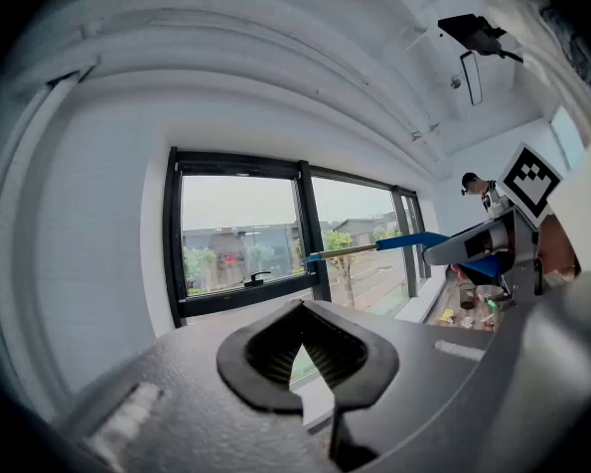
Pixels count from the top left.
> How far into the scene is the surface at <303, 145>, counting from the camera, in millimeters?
894
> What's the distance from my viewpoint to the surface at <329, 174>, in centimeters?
125.4
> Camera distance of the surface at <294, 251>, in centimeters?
108.7
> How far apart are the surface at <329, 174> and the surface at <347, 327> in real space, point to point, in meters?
1.356
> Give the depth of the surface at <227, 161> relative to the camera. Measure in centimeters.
84.4
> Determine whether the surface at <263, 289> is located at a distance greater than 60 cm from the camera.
yes
